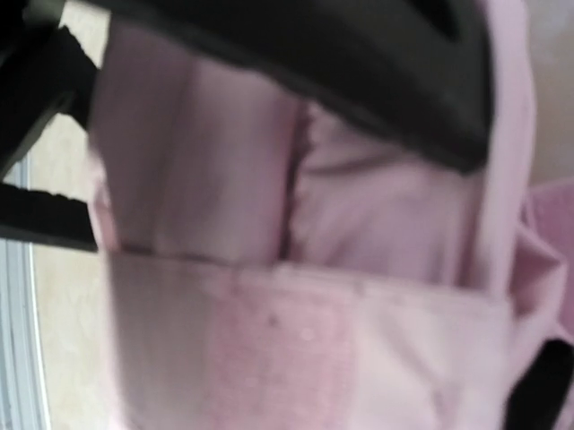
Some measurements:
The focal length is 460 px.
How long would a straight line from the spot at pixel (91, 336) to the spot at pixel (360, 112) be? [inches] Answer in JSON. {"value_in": 6}
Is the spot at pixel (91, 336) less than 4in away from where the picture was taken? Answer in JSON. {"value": false}
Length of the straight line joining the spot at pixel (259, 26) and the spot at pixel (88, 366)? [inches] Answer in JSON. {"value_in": 7}
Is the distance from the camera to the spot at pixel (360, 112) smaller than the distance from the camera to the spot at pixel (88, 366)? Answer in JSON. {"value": true}
